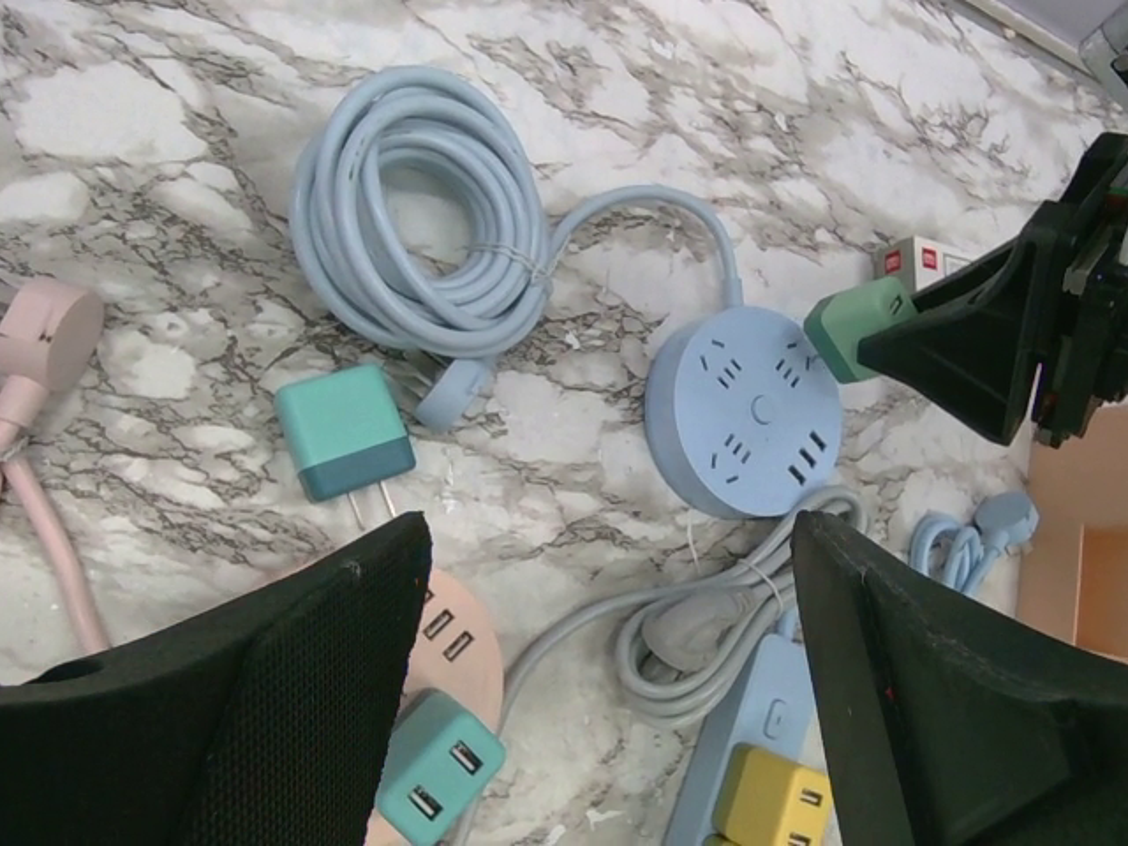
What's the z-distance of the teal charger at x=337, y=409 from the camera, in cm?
Around 29.0 cm.
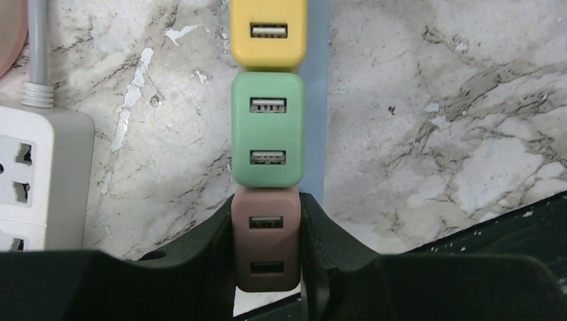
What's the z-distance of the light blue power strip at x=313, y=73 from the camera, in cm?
Around 14.0 cm.
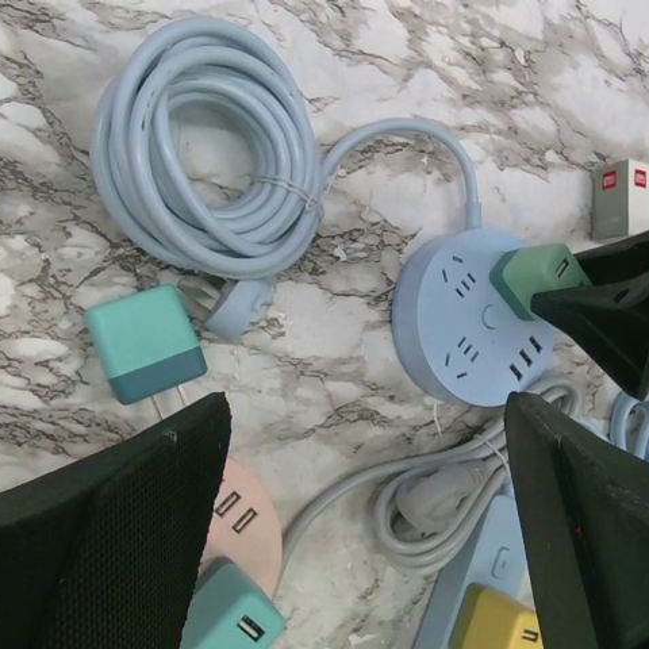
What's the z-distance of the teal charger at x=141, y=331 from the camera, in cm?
Around 25.9 cm.
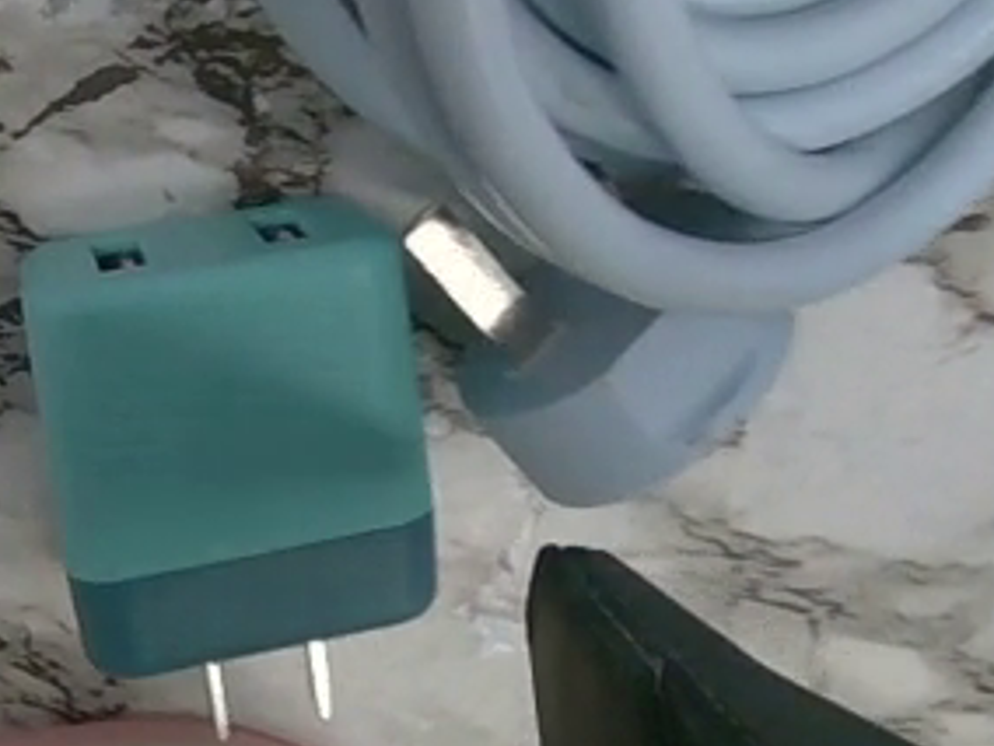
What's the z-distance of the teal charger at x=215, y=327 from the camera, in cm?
Around 15.6 cm.
